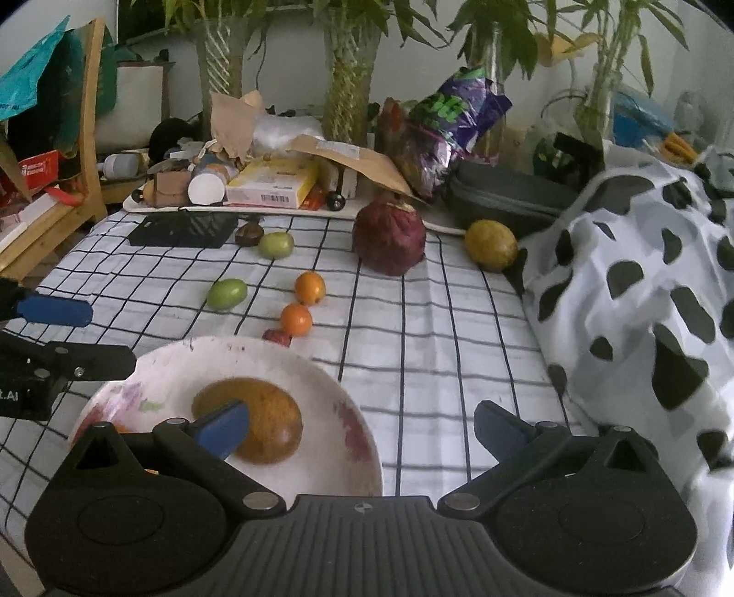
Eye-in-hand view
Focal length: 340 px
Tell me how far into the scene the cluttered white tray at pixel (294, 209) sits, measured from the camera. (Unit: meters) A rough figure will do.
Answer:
0.41 m
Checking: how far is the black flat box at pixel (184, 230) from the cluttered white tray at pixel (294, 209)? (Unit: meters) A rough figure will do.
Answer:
0.14 m
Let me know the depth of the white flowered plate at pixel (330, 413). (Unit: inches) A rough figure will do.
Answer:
8 in
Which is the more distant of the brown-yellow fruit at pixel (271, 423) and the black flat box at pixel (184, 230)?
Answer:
The black flat box
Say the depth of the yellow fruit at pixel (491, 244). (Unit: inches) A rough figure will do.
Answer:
14 in
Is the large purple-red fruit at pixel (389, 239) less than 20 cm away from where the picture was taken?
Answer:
No
